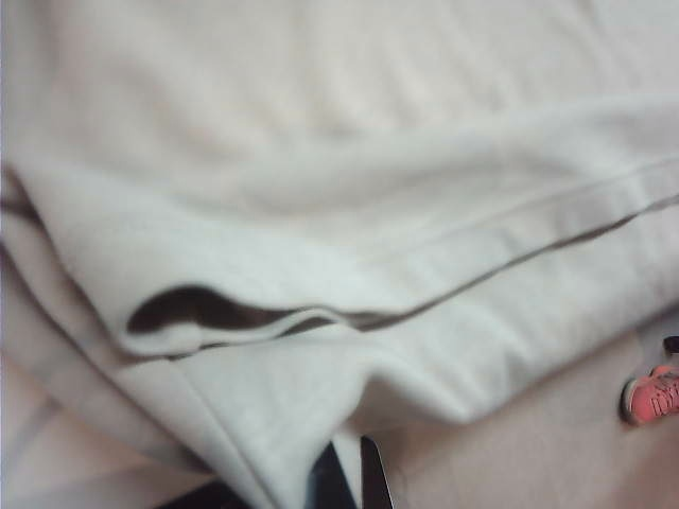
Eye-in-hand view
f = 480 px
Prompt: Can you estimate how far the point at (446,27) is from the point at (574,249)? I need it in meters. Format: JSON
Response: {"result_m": 0.119}

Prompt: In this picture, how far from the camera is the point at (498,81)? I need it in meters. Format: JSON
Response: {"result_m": 0.217}

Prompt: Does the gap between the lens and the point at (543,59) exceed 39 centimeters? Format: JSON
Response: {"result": false}

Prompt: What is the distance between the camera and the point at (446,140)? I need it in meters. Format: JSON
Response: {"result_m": 0.197}

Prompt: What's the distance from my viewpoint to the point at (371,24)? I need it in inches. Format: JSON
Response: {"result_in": 7.2}

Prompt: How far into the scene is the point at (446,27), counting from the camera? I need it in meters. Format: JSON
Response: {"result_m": 0.203}

